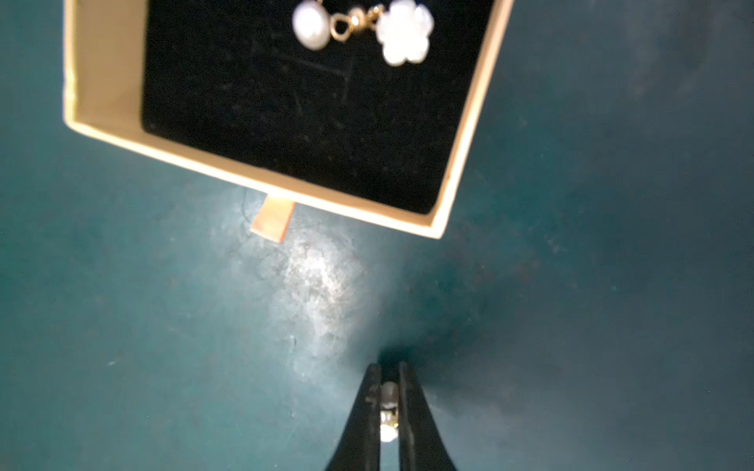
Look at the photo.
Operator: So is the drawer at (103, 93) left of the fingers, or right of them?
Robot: Left
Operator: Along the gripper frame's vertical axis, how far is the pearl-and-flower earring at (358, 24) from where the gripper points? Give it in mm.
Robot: Up by 105 mm
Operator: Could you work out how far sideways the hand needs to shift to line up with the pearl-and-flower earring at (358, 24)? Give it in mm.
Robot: Left by 8 mm
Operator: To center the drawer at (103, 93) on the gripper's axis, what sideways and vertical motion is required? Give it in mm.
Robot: Left by 83 mm, up by 87 mm
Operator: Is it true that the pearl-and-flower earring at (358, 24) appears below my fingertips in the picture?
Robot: No
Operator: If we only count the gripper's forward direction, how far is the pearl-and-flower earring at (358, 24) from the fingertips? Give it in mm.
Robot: 38 mm
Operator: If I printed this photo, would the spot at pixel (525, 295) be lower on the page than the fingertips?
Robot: No
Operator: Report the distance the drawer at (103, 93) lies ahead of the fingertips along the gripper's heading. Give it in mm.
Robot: 24 mm
